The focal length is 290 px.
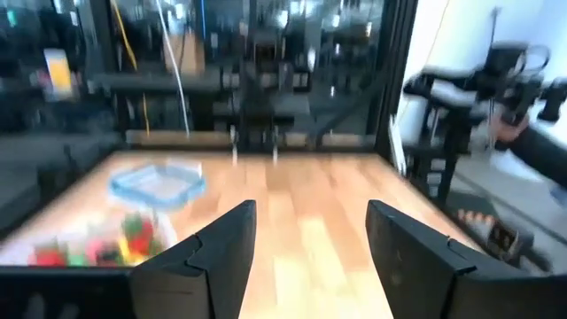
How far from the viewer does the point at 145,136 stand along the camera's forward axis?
83.1cm

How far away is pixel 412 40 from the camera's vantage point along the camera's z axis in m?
0.703

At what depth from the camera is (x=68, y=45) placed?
2634 mm

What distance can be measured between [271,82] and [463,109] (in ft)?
1.974

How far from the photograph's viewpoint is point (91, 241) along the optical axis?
1.202ft

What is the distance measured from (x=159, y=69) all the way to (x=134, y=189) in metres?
0.741

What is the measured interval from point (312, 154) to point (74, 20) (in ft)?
9.596

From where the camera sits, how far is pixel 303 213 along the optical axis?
1.727 feet

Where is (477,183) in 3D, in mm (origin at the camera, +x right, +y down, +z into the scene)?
(1812, 204, 2701)

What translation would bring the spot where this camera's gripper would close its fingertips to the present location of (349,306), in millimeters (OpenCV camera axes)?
(65, 152, 231)

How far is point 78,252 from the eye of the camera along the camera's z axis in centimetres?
34.7

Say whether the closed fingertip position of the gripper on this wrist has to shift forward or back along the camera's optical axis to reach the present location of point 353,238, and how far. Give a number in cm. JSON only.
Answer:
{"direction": "forward", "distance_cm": 35.4}

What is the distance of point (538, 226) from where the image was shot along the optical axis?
2.068m

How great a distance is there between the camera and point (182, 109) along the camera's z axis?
1.045 meters

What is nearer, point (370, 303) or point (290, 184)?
point (370, 303)

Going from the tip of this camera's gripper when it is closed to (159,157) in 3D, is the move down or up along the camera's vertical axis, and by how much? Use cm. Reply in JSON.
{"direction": "up", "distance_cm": 3.2}

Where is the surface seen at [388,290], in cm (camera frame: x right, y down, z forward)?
(3.1, 3.9, 8.7)

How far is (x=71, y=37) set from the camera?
2.612 meters

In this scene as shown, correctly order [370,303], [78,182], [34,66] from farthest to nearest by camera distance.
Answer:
[34,66]
[78,182]
[370,303]

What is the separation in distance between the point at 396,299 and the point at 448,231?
495 millimetres

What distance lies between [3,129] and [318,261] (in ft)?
13.403

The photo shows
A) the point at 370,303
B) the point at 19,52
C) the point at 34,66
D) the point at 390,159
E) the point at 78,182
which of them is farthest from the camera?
the point at 19,52

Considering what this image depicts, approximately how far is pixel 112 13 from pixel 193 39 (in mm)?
312

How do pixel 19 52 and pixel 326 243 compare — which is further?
pixel 19 52

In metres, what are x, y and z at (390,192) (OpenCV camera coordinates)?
(0.227, 0.066, 0.625)

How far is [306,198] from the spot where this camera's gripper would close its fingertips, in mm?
472

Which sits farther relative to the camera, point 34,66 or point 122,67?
point 34,66
